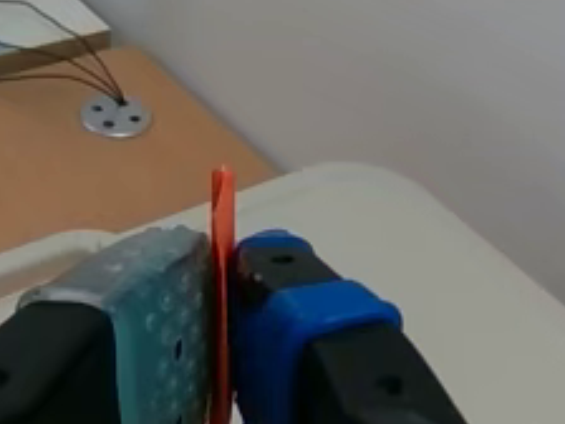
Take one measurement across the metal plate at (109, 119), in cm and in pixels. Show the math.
Real size ~ 7.4 cm
Edges: (81, 111), (151, 123)
Size in pixels = sqrt((151 - 81)**2 + (123 - 111)**2) = 71 px
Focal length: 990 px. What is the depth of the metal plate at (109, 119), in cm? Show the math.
Distance from the camera = focal length * real size / size in pixels = 990 * 7.4 / 71 = 103.2 cm
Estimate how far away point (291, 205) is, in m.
0.643
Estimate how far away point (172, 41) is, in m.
1.102
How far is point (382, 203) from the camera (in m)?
0.662
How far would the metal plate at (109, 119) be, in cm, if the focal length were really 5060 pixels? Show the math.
Distance from the camera = focal length * real size / size in pixels = 5060 * 7.4 / 71 = 527.4 cm
